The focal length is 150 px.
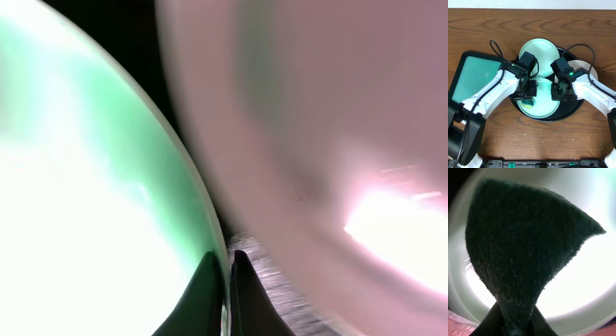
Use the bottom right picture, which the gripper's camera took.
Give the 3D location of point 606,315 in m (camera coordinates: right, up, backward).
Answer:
(0.093, -0.080, -0.202)

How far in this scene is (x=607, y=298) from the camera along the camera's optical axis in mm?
196

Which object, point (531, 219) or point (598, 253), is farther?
point (598, 253)

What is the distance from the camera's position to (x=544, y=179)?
0.394ft

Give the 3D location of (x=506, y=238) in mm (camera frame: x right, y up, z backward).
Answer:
(-13, 7, -72)

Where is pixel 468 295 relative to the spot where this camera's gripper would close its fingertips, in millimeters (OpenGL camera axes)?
(-46, -6, -39)

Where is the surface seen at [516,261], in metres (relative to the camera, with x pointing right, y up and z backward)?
(-0.008, -0.005, -0.074)

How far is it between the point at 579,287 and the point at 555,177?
120mm

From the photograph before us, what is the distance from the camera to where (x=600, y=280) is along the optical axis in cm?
18.4

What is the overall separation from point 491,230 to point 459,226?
1.88 inches

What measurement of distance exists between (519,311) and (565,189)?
10.5 centimetres

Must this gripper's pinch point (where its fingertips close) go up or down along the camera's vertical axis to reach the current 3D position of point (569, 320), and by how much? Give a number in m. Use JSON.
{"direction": "down", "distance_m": 0.051}

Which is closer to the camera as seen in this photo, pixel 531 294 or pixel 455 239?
pixel 531 294

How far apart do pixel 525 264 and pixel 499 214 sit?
2.7 centimetres

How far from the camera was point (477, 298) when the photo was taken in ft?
0.456

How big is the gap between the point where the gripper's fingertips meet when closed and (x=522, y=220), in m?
0.054

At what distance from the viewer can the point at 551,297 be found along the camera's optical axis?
6.72 inches

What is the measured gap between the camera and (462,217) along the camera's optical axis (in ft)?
0.339

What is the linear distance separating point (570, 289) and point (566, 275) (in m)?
0.022

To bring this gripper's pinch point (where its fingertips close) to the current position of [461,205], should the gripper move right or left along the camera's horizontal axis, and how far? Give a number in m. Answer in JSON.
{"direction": "left", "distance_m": 0.038}

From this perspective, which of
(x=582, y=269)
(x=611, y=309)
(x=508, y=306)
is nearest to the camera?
(x=508, y=306)

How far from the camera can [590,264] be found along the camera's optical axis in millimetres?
171

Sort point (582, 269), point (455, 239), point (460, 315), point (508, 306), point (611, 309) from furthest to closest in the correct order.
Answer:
point (611, 309)
point (582, 269)
point (460, 315)
point (455, 239)
point (508, 306)

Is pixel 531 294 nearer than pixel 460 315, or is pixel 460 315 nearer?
pixel 531 294

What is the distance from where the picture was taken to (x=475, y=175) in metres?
0.098

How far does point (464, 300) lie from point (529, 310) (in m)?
0.089

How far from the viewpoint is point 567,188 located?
130 mm
